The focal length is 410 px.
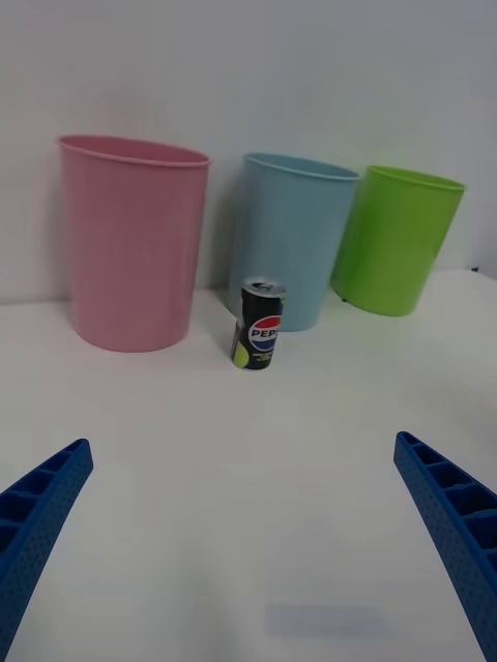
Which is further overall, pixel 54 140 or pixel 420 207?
pixel 420 207

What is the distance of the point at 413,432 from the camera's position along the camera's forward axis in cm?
42.9

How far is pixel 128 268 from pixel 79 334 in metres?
0.131

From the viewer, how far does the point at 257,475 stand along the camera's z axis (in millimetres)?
350

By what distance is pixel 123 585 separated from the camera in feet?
0.838

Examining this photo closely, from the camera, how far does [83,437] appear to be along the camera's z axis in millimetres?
362

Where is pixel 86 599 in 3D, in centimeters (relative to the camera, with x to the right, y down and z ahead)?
(-9.8, 16.2, 24.6)

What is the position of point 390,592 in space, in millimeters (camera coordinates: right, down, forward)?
(99, 178, 277)

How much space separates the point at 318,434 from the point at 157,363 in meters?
0.203

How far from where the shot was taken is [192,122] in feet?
1.789

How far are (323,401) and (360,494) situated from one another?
0.415ft

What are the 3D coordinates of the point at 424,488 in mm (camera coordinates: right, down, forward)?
(56, 50, 129)

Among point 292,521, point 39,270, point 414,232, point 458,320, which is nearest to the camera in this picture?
point 292,521

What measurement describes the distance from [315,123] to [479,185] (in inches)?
17.76

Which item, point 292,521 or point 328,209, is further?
point 328,209

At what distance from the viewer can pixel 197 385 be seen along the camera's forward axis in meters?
0.454

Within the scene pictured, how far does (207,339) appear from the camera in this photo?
549mm

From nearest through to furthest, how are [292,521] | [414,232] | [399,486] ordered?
[292,521] → [399,486] → [414,232]

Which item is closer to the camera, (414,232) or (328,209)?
(328,209)

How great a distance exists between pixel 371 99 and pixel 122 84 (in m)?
0.389

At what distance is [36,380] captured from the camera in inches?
16.70

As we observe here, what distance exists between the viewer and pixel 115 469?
33.5 centimetres

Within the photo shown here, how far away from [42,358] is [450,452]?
1.476 feet
